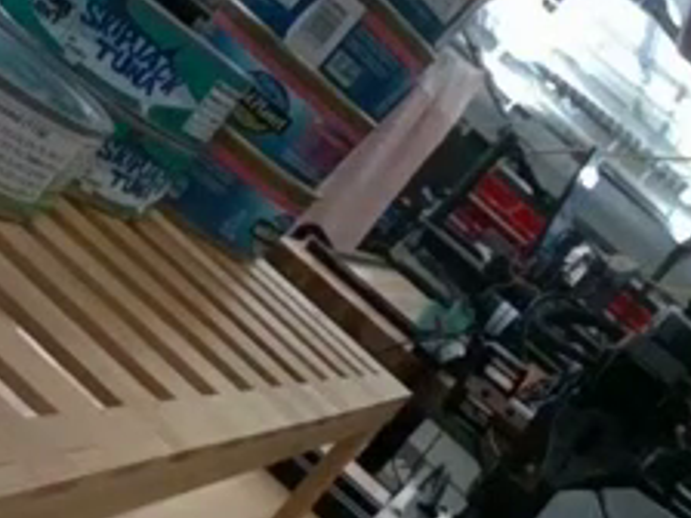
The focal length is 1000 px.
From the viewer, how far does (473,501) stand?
78.1 cm

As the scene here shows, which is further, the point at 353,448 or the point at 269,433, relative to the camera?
the point at 353,448

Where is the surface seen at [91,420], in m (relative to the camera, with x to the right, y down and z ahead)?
(-0.051, 0.034, 0.213)

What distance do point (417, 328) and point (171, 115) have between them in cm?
168.6

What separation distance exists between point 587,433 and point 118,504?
0.418 meters

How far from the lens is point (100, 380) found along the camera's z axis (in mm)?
236

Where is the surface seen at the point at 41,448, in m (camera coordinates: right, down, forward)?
(-0.054, 0.035, 0.190)

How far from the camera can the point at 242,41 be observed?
43.2cm

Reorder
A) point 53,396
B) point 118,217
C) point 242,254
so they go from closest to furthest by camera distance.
1. point 53,396
2. point 118,217
3. point 242,254

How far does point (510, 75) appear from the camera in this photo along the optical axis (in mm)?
5036

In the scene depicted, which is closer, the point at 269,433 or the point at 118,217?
the point at 269,433

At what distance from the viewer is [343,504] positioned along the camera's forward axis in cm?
78.1

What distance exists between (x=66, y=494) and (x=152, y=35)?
192mm

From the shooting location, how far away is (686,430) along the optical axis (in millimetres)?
607

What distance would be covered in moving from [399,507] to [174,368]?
60.2cm

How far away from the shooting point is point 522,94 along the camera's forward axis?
5015mm

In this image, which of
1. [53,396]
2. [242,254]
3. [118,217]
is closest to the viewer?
[53,396]

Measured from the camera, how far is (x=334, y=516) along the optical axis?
2.560 feet

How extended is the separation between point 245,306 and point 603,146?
15.442ft

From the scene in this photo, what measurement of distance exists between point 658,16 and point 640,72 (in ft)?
0.880

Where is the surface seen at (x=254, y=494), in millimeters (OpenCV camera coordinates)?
(-62, 167, 713)

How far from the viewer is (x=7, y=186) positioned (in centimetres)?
27.8
